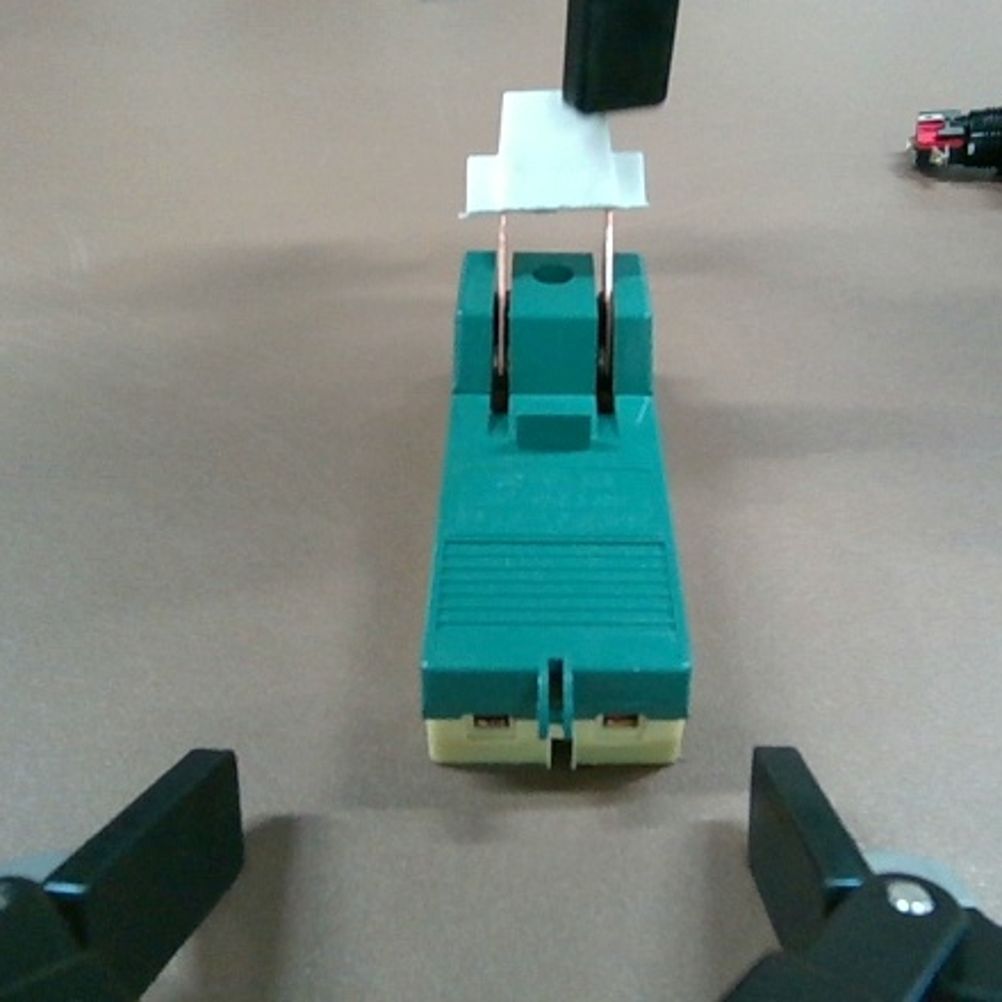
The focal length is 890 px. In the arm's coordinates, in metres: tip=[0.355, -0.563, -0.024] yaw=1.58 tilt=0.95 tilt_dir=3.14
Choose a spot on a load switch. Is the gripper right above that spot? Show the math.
Load switch: at (552, 547)
Where the gripper would land: (491, 799)
Error right in the image ~ 0.011 m
Error up in the image ~ 0.024 m
Image right, in the arm's axes = (cos(yaw), sin(yaw)) = (cos(1.58), sin(1.58)) = (-0.009, 1.000)
Image up, in the arm's axes = (-sin(yaw), cos(yaw)) = (-1.000, -0.009)
Move = error right * image right + error up * image up = 0.011 * (-0.009, 1.000) + 0.024 * (-1.000, -0.009) = (-0.024, 0.011) m
Target = tip + move = (0.355, -0.563) + (-0.024, 0.011) = (0.331, -0.552) m
Length of the move = sqrt((-0.024)**2 + 0.011**2) = 0.026 m
Lined up (within 0.02 m)? 0.026 >= 0.02, so no
